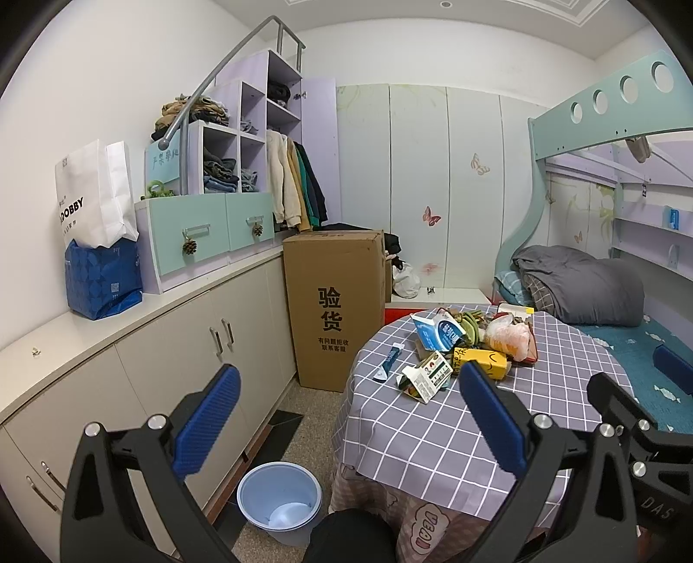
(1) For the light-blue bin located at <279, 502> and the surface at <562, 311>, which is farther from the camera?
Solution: the surface at <562, 311>
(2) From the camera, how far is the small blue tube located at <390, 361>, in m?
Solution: 0.440 metres
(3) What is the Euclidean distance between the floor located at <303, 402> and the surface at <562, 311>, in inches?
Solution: 56.3 inches
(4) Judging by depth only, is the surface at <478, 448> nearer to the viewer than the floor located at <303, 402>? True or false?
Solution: true
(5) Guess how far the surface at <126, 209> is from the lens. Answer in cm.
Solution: 52.2 centimetres
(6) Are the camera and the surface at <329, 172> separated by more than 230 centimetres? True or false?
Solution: false
